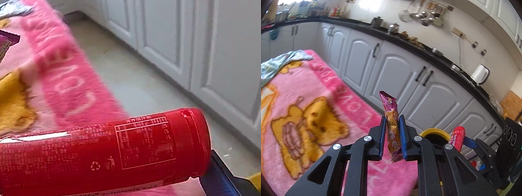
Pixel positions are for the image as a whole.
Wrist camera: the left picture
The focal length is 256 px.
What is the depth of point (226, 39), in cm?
70.5
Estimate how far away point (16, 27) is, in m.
0.57
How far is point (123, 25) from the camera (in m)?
1.35
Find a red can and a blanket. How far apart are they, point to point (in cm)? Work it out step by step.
Red can: pixel (101, 158), depth ≈ 9.4 cm
Blanket: pixel (64, 93), depth ≈ 35.0 cm
Difference across the image ≈ 5.5 cm
Depth difference = 35.0 − 9.4 = 25.6 cm
Distance = √(difference across the image² + depth difference²) = √(5.5² + 25.6²) = 26.2 cm
